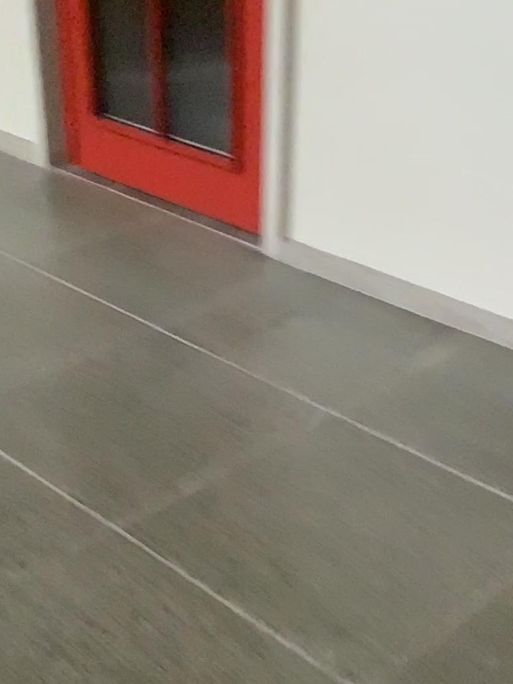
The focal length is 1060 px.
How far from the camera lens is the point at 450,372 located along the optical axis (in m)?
2.83

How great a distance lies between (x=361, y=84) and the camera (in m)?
3.11

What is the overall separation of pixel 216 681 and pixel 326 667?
0.64 ft

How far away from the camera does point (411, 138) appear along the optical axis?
3.04m

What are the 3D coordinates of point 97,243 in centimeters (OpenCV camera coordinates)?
(-54, -33, 364)

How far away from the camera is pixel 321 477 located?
7.72ft

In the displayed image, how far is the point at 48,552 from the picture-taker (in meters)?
2.11

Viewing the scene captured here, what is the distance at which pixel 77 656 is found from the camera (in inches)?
72.4

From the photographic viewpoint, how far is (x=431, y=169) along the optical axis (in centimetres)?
302

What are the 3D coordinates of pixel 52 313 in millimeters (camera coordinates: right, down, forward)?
(-596, -83, 3121)

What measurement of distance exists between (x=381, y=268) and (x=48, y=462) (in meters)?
1.29

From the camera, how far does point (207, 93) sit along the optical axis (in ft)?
14.1

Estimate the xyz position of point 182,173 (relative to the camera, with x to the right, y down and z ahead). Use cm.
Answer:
(-27, -60, 388)

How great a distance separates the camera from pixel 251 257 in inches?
139
